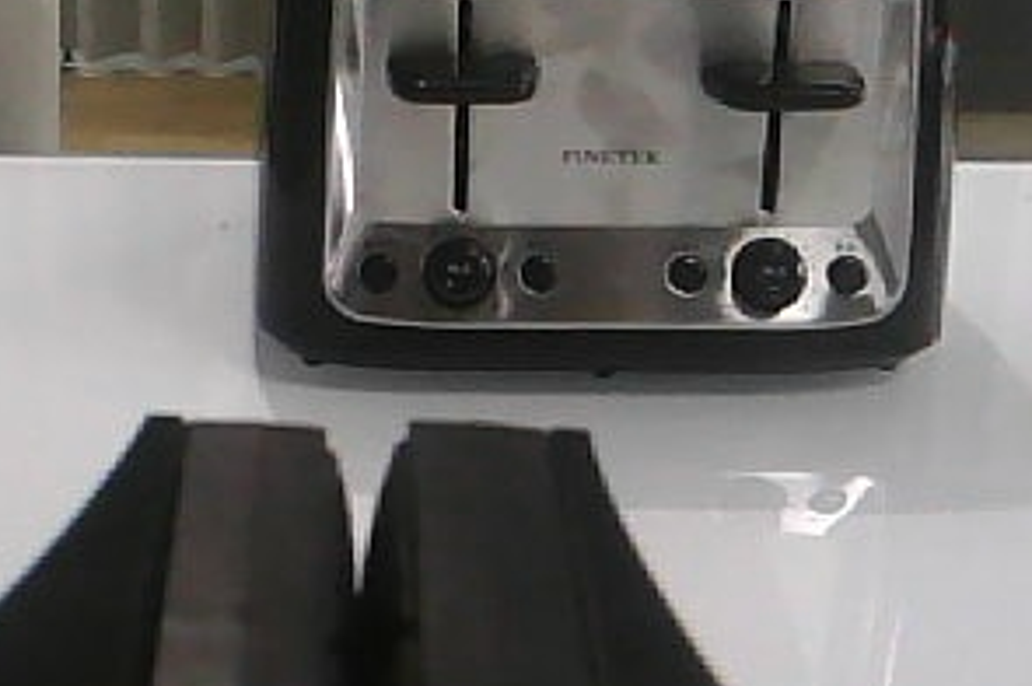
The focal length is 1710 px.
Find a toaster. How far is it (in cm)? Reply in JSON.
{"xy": [606, 113], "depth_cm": 62.9}
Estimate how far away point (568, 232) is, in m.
0.64
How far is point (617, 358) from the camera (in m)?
0.65
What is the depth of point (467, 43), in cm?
62.1
